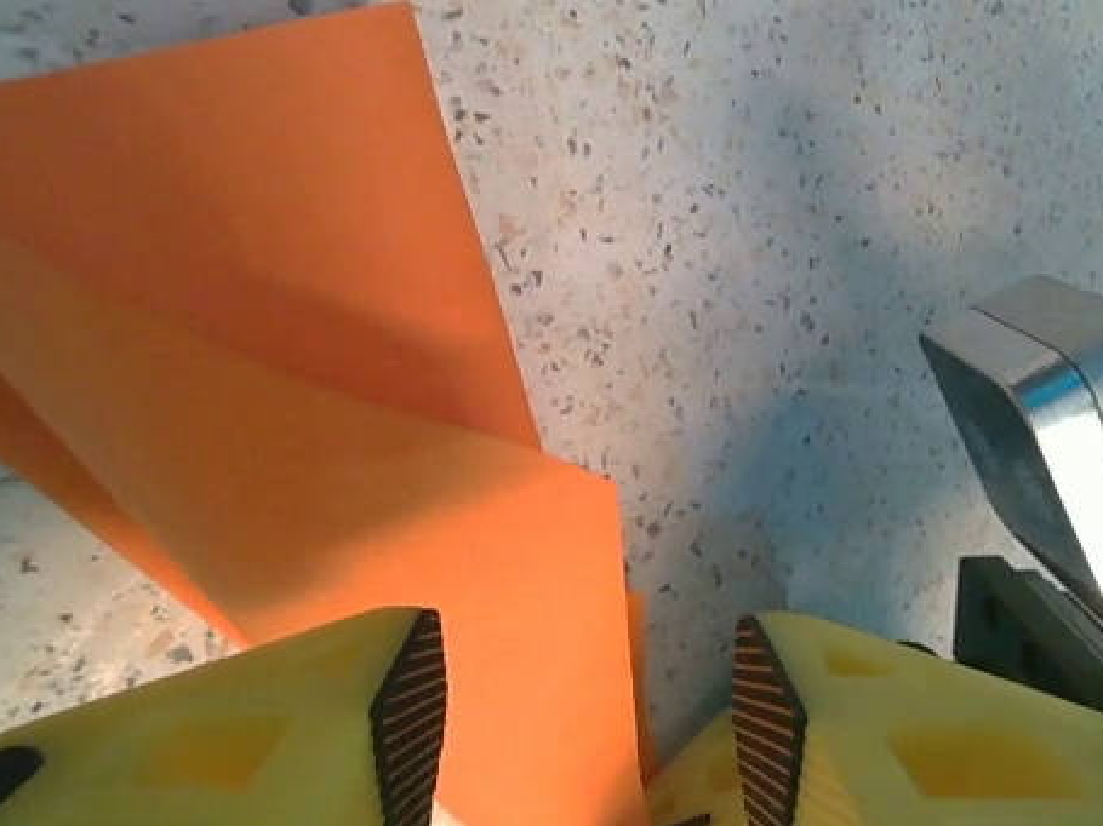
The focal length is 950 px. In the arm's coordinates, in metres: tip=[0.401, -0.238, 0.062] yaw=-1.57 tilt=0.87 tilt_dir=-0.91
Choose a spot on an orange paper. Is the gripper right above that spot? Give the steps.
Orange paper: pixel (185, 279)
Spot straight below the gripper: (351, 563)
Gap right in the image ~ -0.022 m
Gap up in the image ~ 0.038 m
Image right, in the arm's axes = (cos(yaw), sin(yaw)) = (cos(-1.57), sin(-1.57)) = (0.001, -1.000)
Image up, in the arm's axes = (-sin(yaw), cos(yaw)) = (1.000, 0.001)
Move = gap right * image right + gap up * image up = -0.022 * (0.001, -1.000) + 0.038 * (1.000, 0.001) = (0.038, 0.022) m
Goal = tip + move = (0.401, -0.238) + (0.038, 0.022) = (0.439, -0.216) m
Distance to move = sqrt(0.038**2 + 0.022**2) = 0.044 m
Lined up (within 0.02 m)? 0.044 >= 0.02, so no
